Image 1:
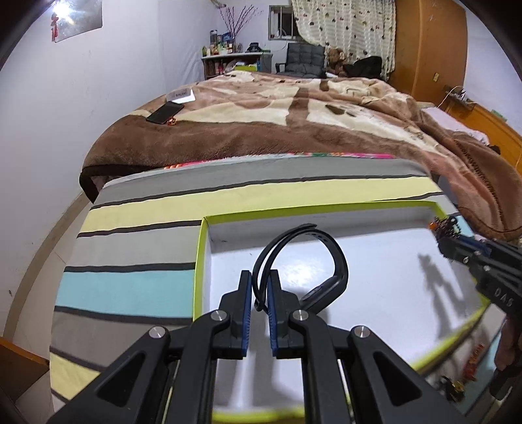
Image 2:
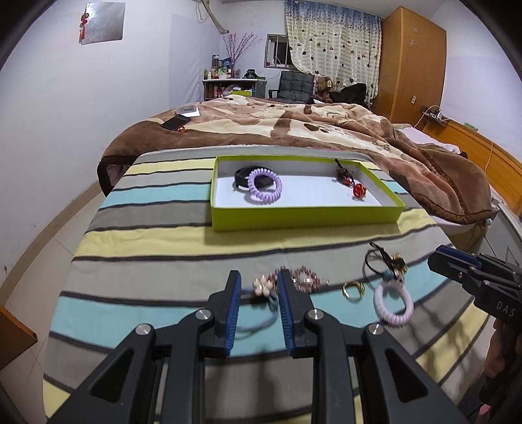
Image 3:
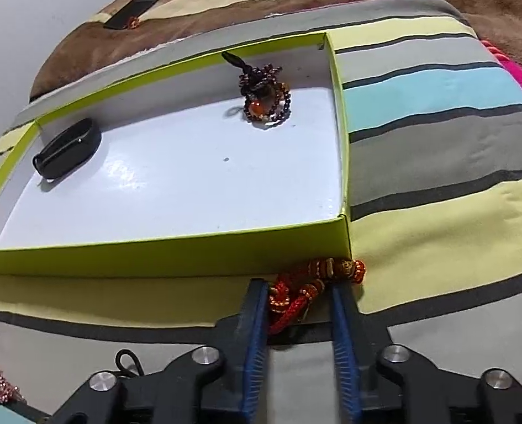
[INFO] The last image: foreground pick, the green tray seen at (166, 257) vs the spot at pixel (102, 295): the green tray seen at (166, 257)
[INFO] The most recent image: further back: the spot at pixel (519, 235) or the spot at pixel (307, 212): the spot at pixel (307, 212)
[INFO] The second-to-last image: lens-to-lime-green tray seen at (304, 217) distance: 226 millimetres
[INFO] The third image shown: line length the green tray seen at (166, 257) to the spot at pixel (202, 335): 35 millimetres
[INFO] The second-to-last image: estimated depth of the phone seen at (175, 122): 755 millimetres
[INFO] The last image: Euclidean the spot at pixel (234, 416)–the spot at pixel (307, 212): 101 millimetres
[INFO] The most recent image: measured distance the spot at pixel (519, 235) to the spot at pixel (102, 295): 194 millimetres
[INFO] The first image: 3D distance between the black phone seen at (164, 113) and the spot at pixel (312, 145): 522 millimetres
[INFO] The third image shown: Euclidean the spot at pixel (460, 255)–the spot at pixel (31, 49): 1686 millimetres
